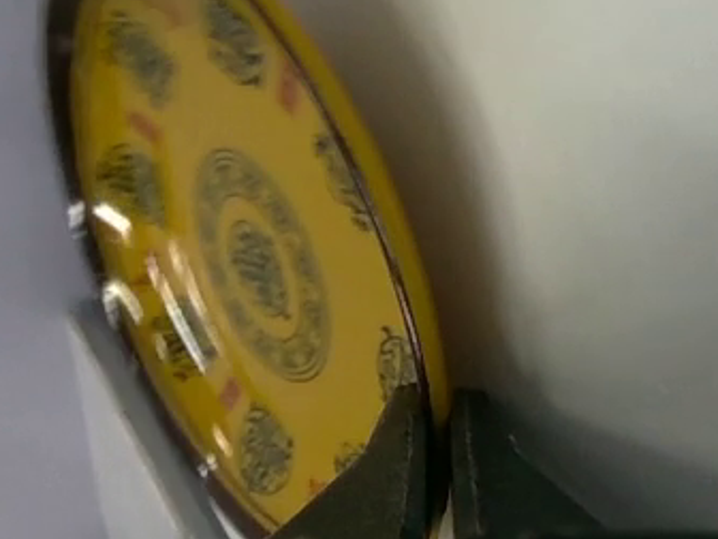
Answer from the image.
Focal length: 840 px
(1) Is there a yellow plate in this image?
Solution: Yes.
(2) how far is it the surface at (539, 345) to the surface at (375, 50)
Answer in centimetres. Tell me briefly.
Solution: Roughly 5.5 centimetres in a straight line.
